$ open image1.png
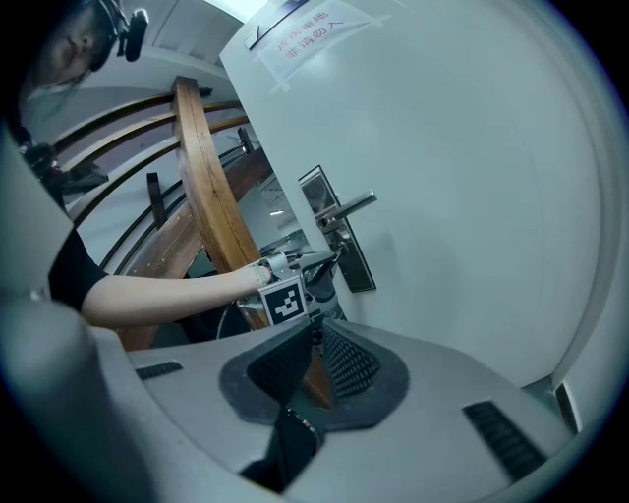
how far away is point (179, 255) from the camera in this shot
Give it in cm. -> approximately 47 cm
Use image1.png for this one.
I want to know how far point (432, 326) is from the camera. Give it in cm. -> approximately 31 cm
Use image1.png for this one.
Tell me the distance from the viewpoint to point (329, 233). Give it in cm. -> approximately 37 cm
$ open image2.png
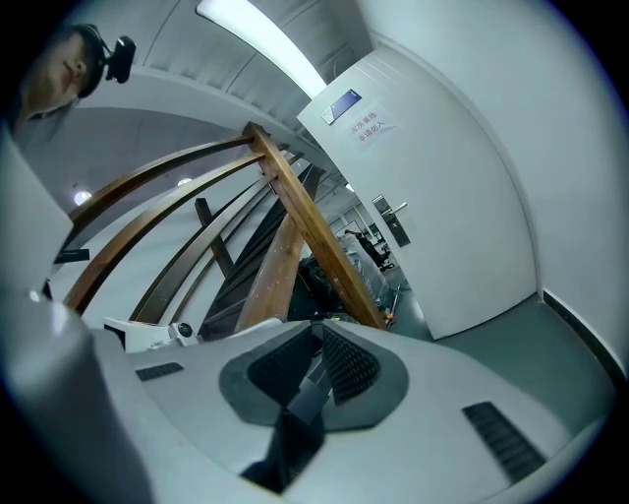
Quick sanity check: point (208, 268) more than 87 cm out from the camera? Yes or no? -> yes
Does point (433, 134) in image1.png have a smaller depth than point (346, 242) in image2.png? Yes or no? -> yes
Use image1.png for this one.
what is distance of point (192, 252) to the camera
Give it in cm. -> approximately 52 cm
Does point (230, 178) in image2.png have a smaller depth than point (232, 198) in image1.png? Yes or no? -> no
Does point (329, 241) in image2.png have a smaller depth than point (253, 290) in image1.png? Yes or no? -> no
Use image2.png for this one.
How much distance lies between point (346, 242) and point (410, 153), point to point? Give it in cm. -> approximately 105 cm
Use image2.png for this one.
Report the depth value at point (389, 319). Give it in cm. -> approximately 139 cm
